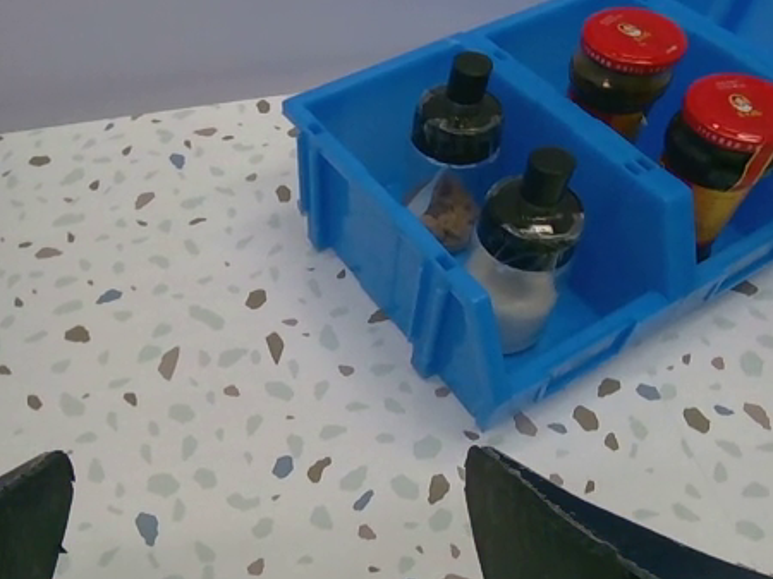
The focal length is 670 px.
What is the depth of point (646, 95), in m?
0.44
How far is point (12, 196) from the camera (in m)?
0.56
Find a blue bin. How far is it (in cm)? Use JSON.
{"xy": [636, 275], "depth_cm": 42.7}
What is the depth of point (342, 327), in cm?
47.8
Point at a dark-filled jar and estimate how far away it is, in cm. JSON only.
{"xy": [732, 129], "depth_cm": 37.8}
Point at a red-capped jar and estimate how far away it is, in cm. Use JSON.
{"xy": [629, 52], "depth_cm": 42.1}
